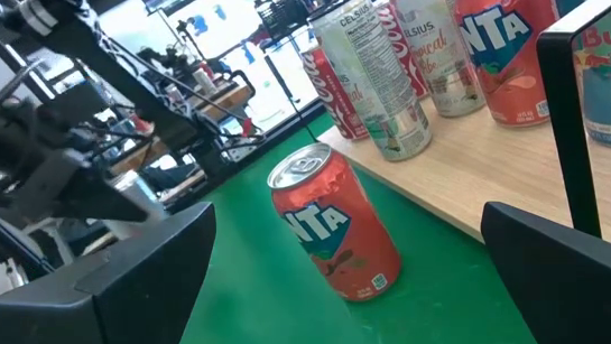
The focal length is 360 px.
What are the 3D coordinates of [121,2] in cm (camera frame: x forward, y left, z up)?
(298.7, 150.1, 138.7)

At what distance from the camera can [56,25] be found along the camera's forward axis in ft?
1.597

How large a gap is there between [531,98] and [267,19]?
306.1 cm

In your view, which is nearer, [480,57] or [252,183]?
[480,57]

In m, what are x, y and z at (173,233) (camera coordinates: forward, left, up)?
(0.084, 0.030, -0.014)

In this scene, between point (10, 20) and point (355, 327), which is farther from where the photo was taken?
point (10, 20)

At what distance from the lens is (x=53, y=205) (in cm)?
31.3

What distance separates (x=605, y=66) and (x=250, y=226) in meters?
0.421

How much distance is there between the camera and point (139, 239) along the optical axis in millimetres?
81

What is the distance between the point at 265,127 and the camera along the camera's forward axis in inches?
31.60

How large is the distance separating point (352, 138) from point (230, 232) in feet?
0.739

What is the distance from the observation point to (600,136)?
9.05 inches

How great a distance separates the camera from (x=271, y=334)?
327 millimetres

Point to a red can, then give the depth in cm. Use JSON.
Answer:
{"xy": [336, 223], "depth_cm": 25.4}

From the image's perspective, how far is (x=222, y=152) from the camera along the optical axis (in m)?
0.726

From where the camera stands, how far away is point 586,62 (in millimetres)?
205

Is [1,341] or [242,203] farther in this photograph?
[242,203]
